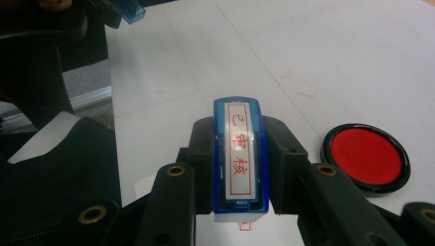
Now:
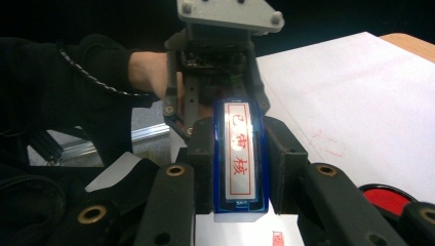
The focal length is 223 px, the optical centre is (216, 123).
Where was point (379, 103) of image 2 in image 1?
[351, 37]
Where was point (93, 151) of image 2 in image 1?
hidden
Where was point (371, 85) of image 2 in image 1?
[343, 18]
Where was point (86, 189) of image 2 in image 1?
[9, 161]
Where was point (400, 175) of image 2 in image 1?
[374, 113]
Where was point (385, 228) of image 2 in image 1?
on the gripper
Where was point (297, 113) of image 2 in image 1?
[262, 52]
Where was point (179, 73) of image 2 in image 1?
out of view
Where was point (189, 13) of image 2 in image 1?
out of view
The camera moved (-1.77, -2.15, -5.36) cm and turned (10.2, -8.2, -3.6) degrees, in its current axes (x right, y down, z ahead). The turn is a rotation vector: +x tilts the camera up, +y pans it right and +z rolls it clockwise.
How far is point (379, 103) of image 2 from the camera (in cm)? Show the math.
Match in image 1: (351, 37)
Lens distortion: small
With the camera's turn undone = (351, 37) rotated by (-10.2, 8.2, 3.6) degrees = (395, 84)
Parallax in y = 84 − 103 = -19 px
Pixels from centre = 84 − 123 = -39 px
Depth = (focal length × move down − pixels from centre × move ahead) / parallax = (223 × (-2.15) − (-39) × (-5.36)) / (-19) = (-479.45 − 209.04) / (-19) = -688.49 / (-19) = 36.2 cm
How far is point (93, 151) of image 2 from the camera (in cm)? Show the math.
Match in image 1: hidden, so can't triangulate
Estimated depth ≈ 146.3 cm
